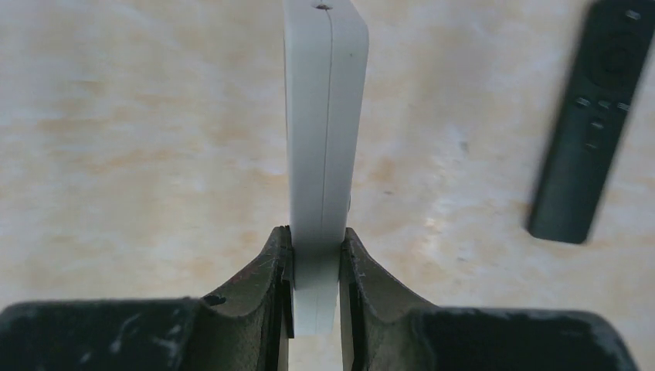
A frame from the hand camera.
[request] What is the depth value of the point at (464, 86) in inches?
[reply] approx. 8.6 inches
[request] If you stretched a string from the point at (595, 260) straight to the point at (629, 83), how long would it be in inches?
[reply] approx. 4.7 inches
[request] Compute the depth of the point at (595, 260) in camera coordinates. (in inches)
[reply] approx. 9.2 inches
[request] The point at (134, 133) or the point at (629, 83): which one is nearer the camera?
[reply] the point at (629, 83)
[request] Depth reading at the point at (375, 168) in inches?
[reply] approx. 9.2 inches
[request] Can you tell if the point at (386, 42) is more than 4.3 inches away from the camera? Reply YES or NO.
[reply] YES
